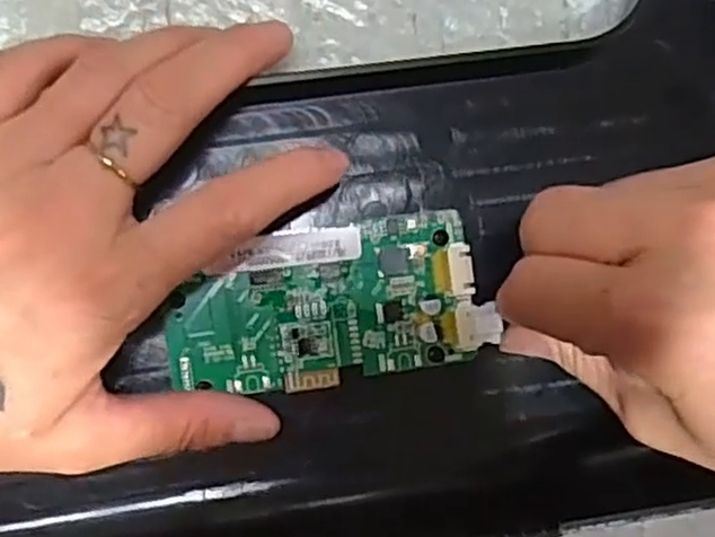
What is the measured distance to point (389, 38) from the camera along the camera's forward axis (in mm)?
254

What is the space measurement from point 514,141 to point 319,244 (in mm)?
72

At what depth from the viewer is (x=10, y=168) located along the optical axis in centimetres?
20.1

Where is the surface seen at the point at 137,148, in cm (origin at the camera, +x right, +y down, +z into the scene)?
(-5.8, -3.1, 20.4)

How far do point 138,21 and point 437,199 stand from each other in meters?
0.108

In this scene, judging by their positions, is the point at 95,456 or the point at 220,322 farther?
the point at 220,322

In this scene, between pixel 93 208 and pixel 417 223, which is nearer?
pixel 93 208

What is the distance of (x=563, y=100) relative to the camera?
0.259 metres

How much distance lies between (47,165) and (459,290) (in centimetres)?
12.3

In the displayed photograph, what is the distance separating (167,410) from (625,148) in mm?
166

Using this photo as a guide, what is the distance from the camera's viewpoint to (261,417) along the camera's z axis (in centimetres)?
22.9

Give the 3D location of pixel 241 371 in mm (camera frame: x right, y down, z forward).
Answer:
(-35, 32, 234)

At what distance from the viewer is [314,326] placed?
0.237 m

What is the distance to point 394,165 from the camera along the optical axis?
24.8 centimetres

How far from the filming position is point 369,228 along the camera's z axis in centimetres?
24.2

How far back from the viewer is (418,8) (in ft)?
0.839

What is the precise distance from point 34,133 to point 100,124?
18 millimetres

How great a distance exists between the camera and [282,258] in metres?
0.237

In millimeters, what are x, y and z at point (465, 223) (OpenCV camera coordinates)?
(33, -14, 244)

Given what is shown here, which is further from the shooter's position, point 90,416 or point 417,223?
point 417,223

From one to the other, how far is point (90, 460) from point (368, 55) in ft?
0.491
